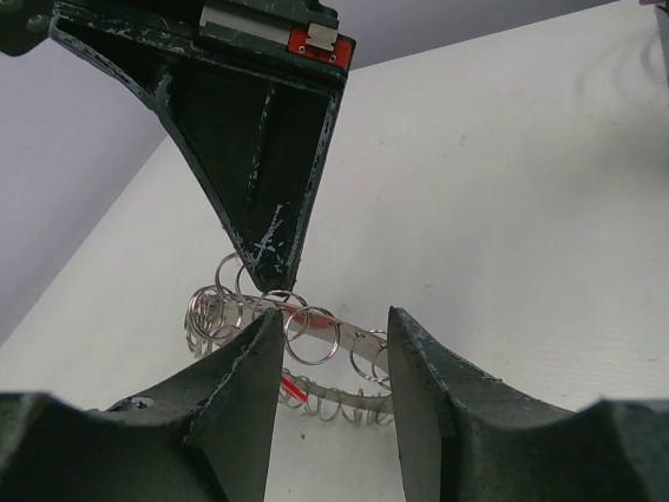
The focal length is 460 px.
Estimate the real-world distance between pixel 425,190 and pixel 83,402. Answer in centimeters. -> About 37.9 cm.
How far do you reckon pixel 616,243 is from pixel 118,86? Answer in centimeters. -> About 75.0 cm.
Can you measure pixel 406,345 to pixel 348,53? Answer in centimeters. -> About 9.8 cm.
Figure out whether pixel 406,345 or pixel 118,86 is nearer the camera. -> Pixel 406,345.
